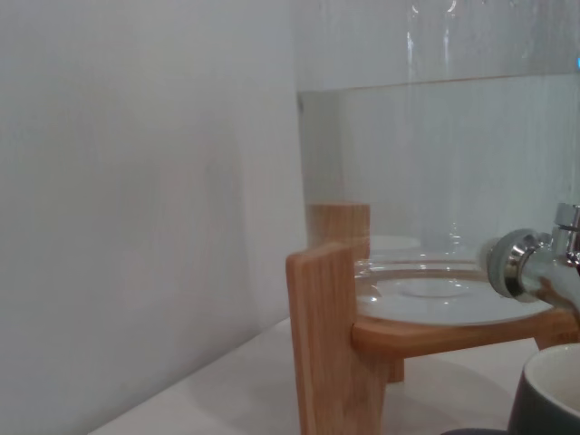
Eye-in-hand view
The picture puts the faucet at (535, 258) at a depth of 24cm.
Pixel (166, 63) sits 41cm from the camera.
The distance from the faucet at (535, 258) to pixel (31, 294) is 29cm.
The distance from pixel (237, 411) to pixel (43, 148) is 22cm.
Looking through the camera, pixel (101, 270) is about 38cm away.
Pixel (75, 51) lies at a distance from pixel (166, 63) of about 7cm.
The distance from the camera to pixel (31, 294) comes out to 35cm.
